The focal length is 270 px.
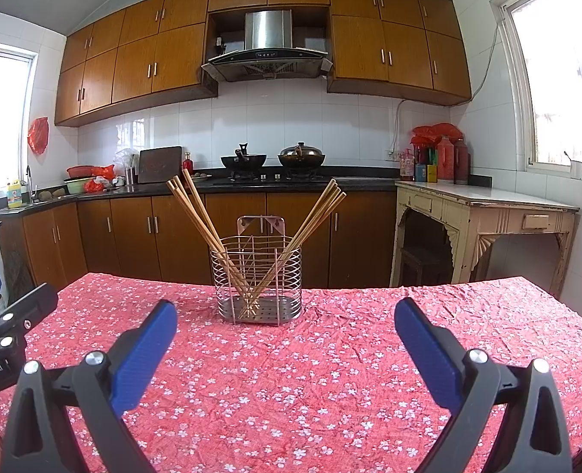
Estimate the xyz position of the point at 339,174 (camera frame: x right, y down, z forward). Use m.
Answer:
(0.369, -0.468, 1.956)

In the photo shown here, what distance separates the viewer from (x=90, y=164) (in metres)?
1.967

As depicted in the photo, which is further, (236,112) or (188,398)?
(236,112)

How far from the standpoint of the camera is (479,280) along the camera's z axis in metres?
1.513

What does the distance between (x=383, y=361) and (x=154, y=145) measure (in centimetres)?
226.7

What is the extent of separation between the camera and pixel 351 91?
1.757 metres

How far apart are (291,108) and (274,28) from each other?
2.127 ft

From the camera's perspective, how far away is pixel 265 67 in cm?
153.7

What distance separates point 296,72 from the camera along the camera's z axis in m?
1.668

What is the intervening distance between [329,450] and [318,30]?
7.832 feet

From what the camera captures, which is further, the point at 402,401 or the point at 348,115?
the point at 348,115

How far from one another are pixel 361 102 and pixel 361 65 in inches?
16.40

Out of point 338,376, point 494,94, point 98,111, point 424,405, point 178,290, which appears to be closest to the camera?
point 424,405

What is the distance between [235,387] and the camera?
0.279m

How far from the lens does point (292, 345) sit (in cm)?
36.6

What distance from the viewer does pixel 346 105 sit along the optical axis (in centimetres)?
183.5

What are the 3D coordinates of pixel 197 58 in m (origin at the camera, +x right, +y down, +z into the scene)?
(-0.639, -1.211, 1.423)

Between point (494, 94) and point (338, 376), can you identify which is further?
point (494, 94)

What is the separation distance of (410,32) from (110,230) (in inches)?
101.58

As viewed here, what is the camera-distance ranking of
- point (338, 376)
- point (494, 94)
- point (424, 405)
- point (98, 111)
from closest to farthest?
point (424, 405) < point (338, 376) < point (494, 94) < point (98, 111)

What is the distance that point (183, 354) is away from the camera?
0.329 m

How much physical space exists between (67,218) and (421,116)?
113.08 inches

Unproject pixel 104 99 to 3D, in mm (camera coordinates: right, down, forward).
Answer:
(-1465, -1070, 1481)
